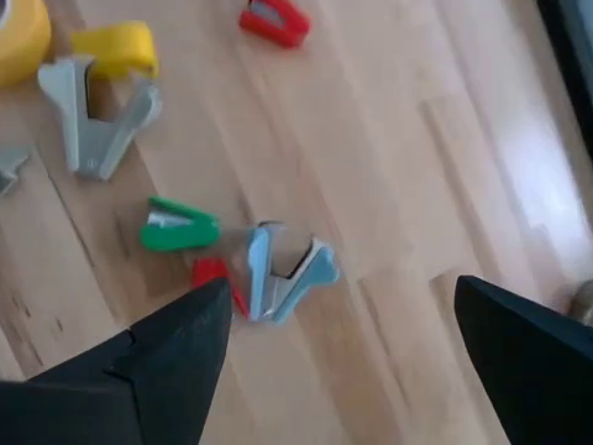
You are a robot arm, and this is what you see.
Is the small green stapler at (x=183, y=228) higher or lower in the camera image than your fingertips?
Higher.
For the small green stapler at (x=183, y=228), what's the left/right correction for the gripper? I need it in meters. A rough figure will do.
Left by 0.08 m.
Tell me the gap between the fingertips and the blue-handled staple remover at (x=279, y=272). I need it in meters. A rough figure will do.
0.13 m.
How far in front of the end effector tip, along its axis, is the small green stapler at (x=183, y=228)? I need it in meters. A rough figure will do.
0.09 m.
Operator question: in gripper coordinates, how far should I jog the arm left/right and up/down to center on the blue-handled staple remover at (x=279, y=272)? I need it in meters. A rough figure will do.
Left by 0.03 m, down by 0.05 m.
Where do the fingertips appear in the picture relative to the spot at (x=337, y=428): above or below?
Above.
